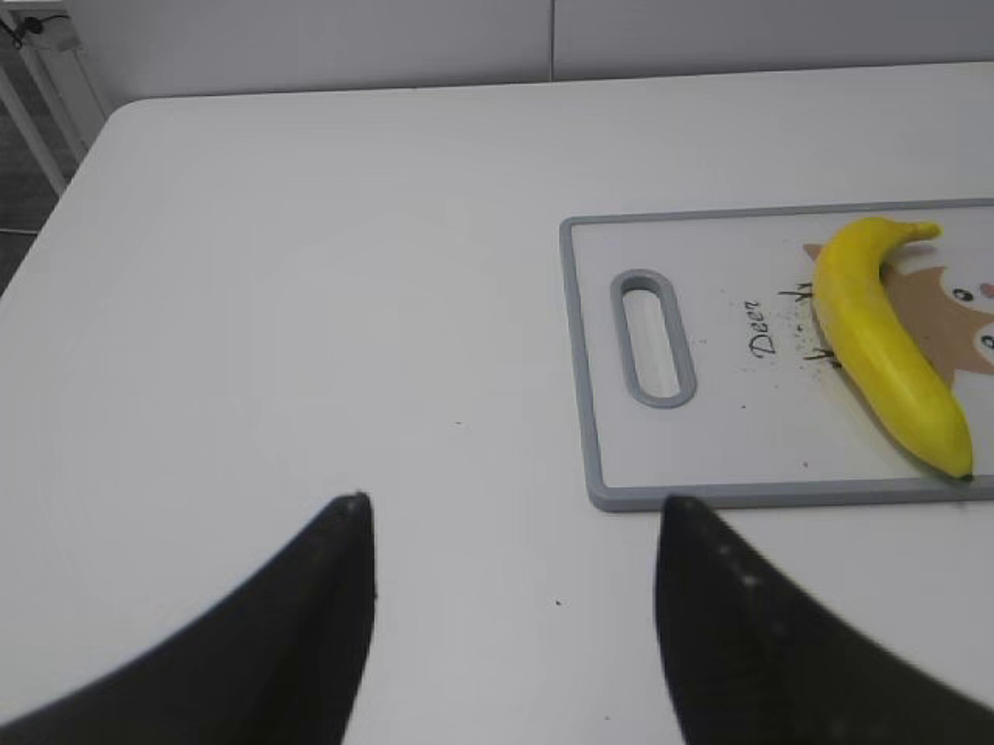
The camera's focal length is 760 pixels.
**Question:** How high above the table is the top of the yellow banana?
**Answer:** 0.040 m

